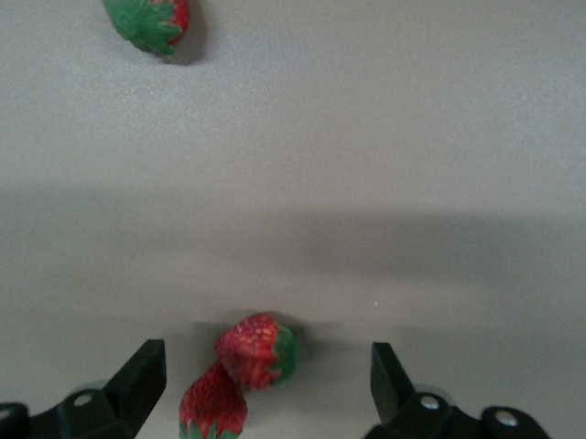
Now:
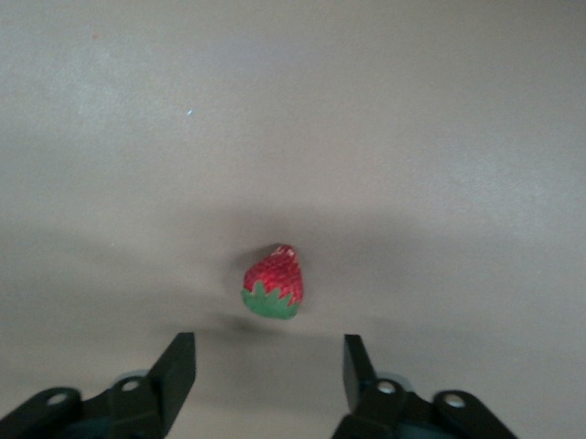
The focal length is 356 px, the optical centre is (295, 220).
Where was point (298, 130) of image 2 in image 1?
out of view
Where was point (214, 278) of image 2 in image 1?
[93, 31]
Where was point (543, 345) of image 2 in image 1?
[558, 68]
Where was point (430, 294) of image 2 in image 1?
[372, 12]
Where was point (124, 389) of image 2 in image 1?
on the gripper
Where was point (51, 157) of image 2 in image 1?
out of view
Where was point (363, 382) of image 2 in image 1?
on the gripper
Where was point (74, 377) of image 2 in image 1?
out of view
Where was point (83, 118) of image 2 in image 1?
out of view
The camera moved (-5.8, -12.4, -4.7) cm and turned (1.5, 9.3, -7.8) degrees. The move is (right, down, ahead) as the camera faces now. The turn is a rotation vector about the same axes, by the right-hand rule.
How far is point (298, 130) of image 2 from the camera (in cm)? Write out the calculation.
Same point in image 1: out of view, so can't triangulate
Estimated depth: about 18.2 cm
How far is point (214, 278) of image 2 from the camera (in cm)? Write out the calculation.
Same point in image 1: (93, 31)
Lens distortion: small
With the camera's turn undone = (93, 31) rotated by (-1.5, -9.3, 7.8) degrees = (43, -9)
Parallax in y = -9 - 278 = -287 px
Pixels from centre = -9 - 220 = -229 px
Depth = (focal length * move down - pixels from centre * move ahead) / parallax = (356 * (-12.4) - (-229) * (-4.7)) / (-287) = (-4414.4 - 1076.3) / (-287) = -5490.7 / (-287) = 19.1 cm
